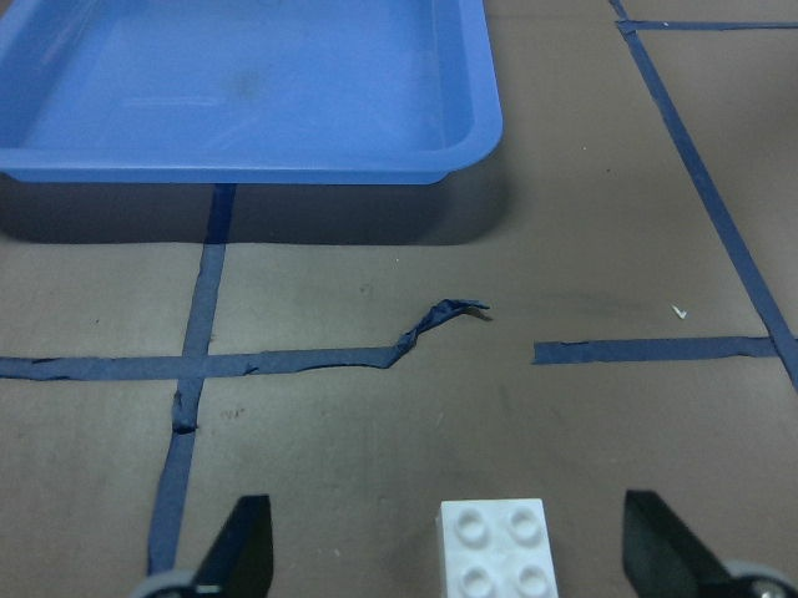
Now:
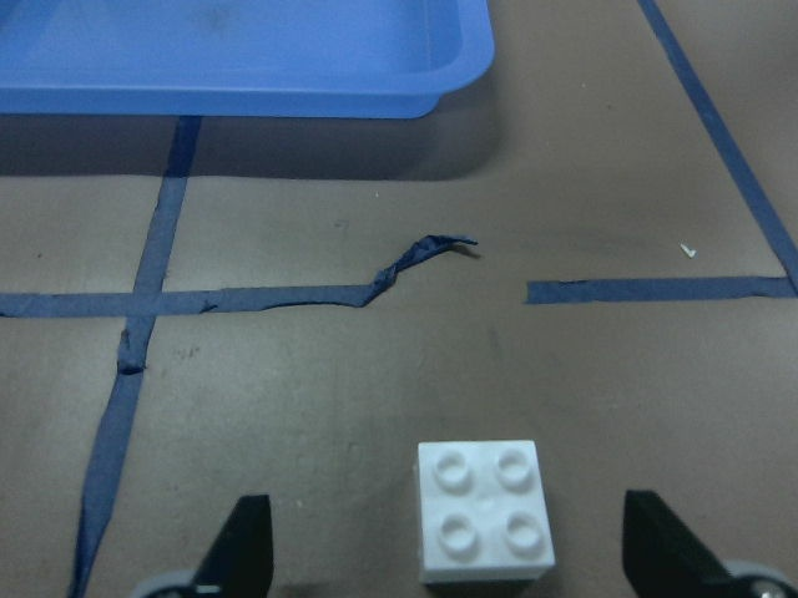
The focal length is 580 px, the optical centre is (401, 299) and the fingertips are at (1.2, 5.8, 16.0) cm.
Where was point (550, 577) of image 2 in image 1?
out of view
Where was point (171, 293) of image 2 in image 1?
[216, 356]
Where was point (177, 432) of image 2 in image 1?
[227, 487]
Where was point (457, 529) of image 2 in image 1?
[476, 579]
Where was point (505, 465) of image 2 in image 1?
[517, 521]
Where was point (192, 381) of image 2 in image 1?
[239, 440]
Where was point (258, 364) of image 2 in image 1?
[296, 423]
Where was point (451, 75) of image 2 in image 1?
[464, 152]
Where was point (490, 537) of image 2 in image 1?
[505, 586]
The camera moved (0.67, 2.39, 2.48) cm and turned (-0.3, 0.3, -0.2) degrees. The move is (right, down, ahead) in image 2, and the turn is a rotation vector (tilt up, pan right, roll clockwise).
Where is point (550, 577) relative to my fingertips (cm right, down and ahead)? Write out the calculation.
In image 1: out of view, so can't triangulate
Depth ≈ 15.9 cm
Right of the camera = (x − centre x) × depth ÷ focal length = (550 − 401) × 15.9 ÷ 580 = 4.1 cm
Down from the camera = (y − centre y) × depth ÷ focal length = (577 − 299) × 15.9 ÷ 580 = 7.6 cm
From the fingertips = (right, down, depth) − fingertips = (4.1, 7.6, 15.9) − (1.2, 5.8, 16.0) = (2.9, 1.8, -0.1) cm
Between the fingers? no
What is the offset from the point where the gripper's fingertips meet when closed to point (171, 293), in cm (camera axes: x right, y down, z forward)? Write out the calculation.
In image 1: (216, 356)
Lens distortion: small
Corrected for the turn = (216, 356) rotated by (0.3, -0.3, 0.2) degrees = (213, 352)
Shift in y = 352 − 293 = 59 px
Pixels from centre = 352 − 299 = 53 px
Depth = (focal length × move down − pixels from centre × move ahead) ÷ shift = (580 × 2.39 − 53 × 2.48) ÷ 59 = (1386.2 − 131.44) ÷ 59 = 1254.76 ÷ 59 = 21.3 cm
Right of the camera = (x − centre x) × depth ÷ focal length = (171 − 401) × 21.3 ÷ 580 = -8.4 cm
Down from the camera = (y − centre y) × depth ÷ focal length = (293 − 299) × 21.3 ÷ 580 = -0.2 cm
From the fingertips = (right, down, depth) − fingertips = (-8.4, -0.2, 21.3) − (1.2, 5.8, 16.0) = (-9.6, -6.0, 5.3) cm
Between the fingers? no
